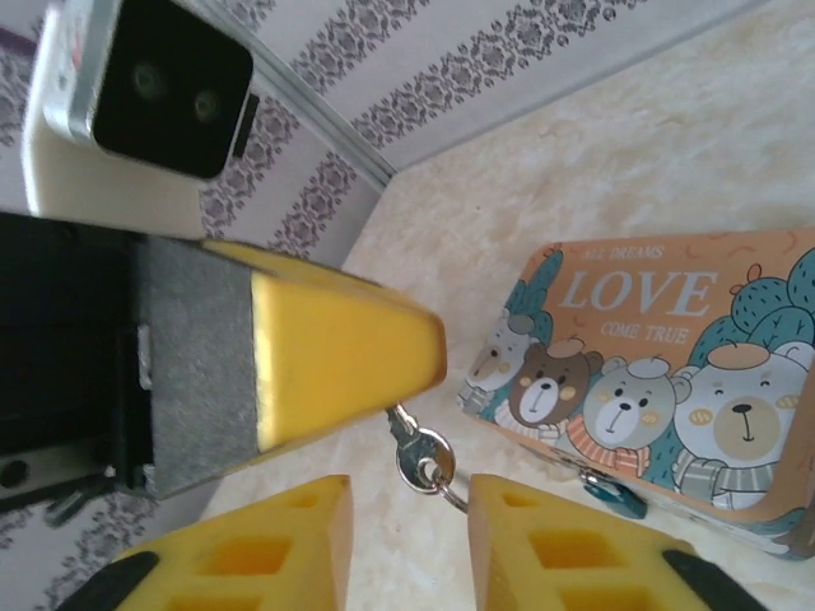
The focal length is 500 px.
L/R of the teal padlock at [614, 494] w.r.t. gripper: Right
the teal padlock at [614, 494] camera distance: 257 millimeters
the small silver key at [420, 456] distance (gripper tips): 19 millimeters
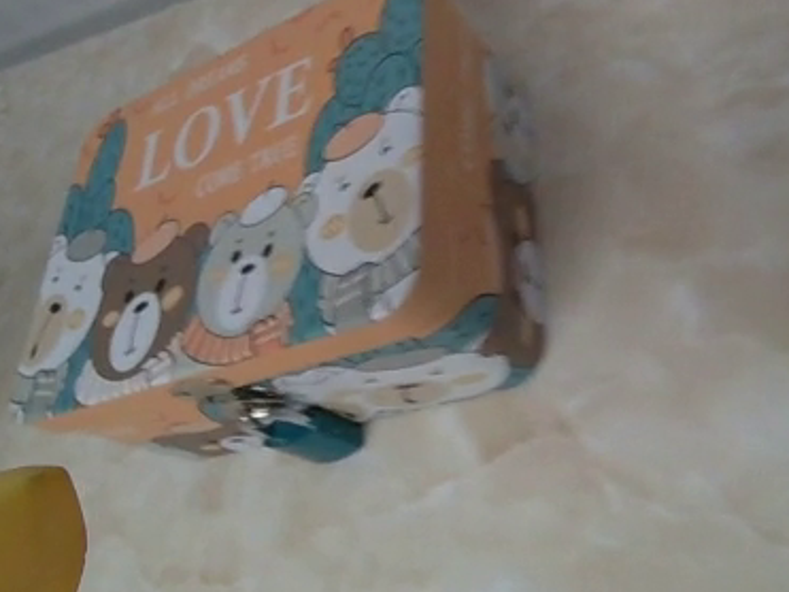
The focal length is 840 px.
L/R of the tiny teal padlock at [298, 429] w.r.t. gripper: Left
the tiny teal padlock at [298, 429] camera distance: 277 millimeters
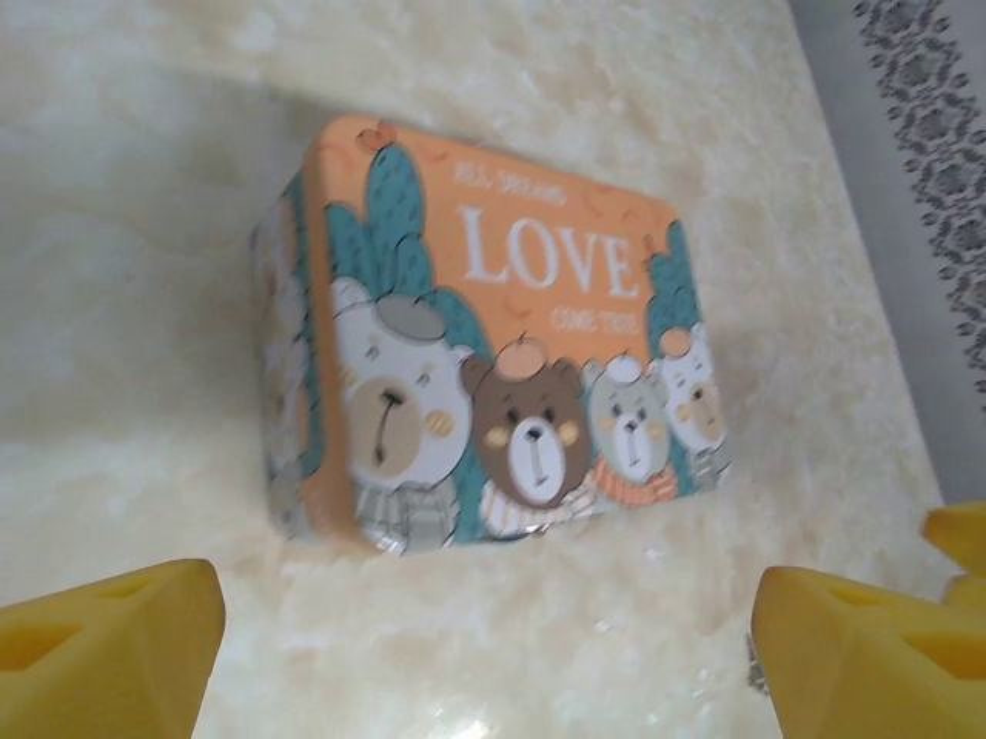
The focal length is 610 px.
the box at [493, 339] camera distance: 193 millimeters
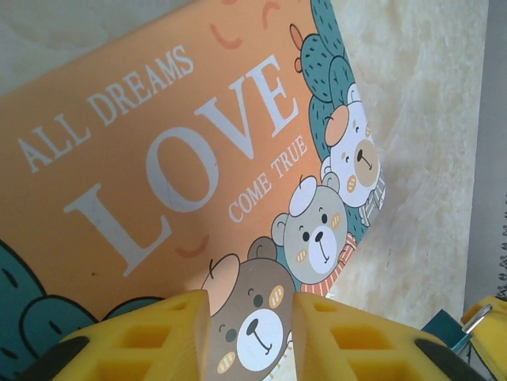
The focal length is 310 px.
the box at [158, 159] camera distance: 86 millimeters
